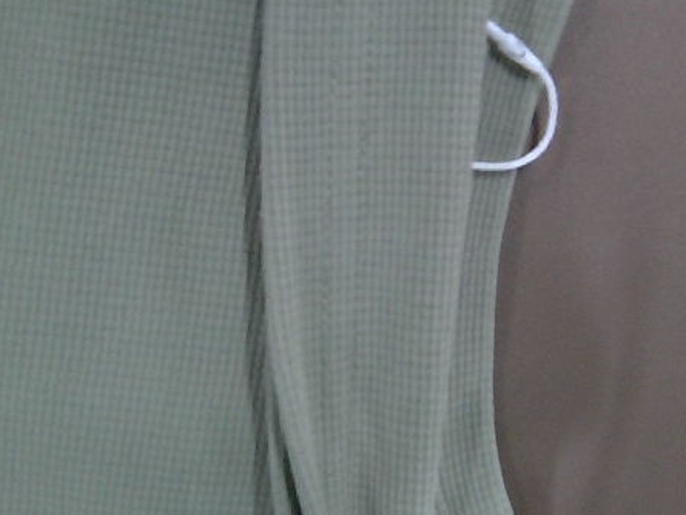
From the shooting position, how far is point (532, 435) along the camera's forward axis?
0.172 meters

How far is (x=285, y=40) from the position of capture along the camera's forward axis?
0.147 meters

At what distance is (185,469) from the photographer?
0.529ft

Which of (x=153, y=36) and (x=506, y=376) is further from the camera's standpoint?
(x=506, y=376)

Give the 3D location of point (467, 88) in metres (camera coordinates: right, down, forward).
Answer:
(0.025, -0.034, 0.145)

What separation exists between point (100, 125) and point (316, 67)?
4.7cm

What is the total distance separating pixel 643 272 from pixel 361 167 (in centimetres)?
7.4

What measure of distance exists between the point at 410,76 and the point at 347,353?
0.061 metres

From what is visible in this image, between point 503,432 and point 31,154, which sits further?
point 503,432

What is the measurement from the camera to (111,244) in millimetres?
153

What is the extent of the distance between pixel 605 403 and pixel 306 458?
0.074 meters

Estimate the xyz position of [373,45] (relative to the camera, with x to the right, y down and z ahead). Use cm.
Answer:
(0.6, -4.4, 14.7)

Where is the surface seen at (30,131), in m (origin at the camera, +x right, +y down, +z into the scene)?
(-0.065, -0.026, 0.149)

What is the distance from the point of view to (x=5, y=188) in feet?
0.492

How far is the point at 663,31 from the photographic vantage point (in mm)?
162

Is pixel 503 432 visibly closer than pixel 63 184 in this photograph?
No

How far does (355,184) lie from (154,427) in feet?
0.229

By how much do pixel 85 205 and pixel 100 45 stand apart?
0.033m

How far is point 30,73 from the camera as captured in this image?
0.147 meters

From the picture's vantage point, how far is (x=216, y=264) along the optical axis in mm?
155

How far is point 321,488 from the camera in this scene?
0.161 meters
